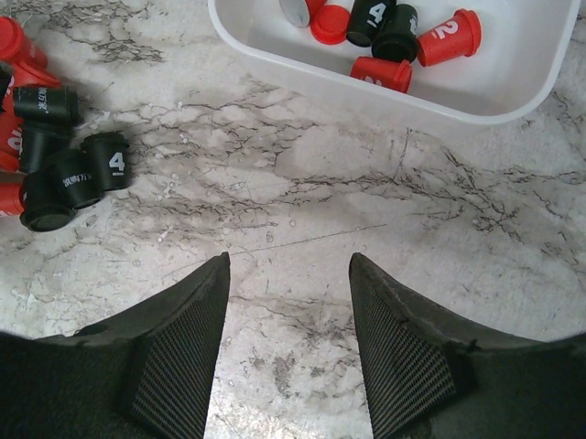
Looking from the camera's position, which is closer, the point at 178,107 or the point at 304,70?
the point at 304,70

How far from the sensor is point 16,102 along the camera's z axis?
10.93 inches

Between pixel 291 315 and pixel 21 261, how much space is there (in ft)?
0.771

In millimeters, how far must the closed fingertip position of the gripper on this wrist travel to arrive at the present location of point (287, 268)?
142

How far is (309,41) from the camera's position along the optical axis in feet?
1.022

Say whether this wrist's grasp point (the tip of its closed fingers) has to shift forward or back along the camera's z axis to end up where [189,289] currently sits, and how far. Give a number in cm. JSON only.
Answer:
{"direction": "back", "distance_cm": 4.4}

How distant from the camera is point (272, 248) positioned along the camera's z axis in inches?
11.52

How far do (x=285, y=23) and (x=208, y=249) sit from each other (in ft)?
0.684

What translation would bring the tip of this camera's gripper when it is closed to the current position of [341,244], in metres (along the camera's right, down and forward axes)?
(0.043, 0.001, 0.141)

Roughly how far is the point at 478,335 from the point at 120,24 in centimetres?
38.3

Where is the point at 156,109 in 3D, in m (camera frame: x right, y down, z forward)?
(-0.122, -0.099, 0.314)

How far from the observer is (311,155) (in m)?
0.301

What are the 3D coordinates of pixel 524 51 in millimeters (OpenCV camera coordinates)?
(179, -133, 278)

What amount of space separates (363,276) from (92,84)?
321mm

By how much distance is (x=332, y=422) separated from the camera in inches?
10.75

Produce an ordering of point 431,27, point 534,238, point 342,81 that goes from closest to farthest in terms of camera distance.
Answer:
point 342,81, point 534,238, point 431,27

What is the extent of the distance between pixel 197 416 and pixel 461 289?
23.8cm

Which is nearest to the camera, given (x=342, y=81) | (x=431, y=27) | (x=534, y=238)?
(x=342, y=81)

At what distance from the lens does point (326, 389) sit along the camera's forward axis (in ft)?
0.907

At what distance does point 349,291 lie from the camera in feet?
0.934

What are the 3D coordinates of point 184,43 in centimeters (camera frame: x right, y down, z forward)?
(-9.9, -16.0, 32.1)

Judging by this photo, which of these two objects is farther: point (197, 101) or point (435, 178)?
point (197, 101)

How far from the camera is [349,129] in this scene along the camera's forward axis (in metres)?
0.302

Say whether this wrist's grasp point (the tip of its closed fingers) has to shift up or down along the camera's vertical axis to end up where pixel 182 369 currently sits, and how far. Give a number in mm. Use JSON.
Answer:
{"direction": "down", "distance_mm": 19}

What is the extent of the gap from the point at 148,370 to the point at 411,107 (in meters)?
0.228

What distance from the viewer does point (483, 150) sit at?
0.960 ft

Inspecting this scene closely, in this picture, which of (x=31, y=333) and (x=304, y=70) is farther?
(x=31, y=333)
